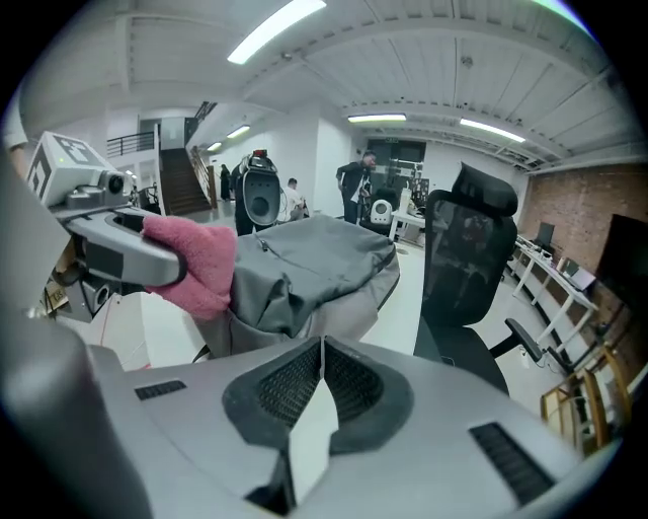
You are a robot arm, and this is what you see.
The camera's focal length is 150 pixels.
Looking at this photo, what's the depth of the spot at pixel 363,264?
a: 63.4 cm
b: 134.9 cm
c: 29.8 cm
c
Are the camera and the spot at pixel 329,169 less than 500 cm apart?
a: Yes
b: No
a
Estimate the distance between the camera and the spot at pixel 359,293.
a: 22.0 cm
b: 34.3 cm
a
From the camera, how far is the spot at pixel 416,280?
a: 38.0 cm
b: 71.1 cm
a
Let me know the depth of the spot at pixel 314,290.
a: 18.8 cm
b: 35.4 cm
a
